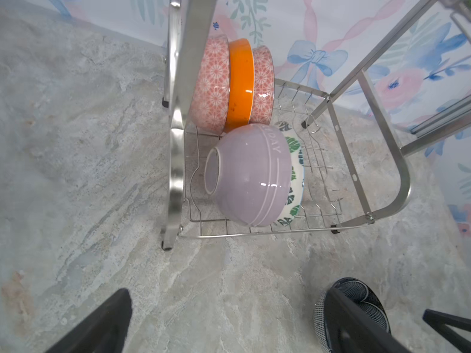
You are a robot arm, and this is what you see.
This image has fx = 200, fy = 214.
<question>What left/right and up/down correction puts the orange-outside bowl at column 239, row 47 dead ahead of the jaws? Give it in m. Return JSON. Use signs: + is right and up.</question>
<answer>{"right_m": 0.014, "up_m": 0.115}</answer>
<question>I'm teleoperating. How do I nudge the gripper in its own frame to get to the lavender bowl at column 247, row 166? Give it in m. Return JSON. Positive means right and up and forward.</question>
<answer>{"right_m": 0.019, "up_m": 0.015, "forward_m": 0.118}</answer>
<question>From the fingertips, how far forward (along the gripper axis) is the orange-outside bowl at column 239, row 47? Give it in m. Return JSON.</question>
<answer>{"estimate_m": 0.216}</answer>
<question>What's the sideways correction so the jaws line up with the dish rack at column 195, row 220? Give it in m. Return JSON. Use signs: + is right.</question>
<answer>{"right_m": -0.048}</answer>
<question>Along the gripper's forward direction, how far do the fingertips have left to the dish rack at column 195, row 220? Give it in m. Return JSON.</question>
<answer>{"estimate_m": 0.183}</answer>
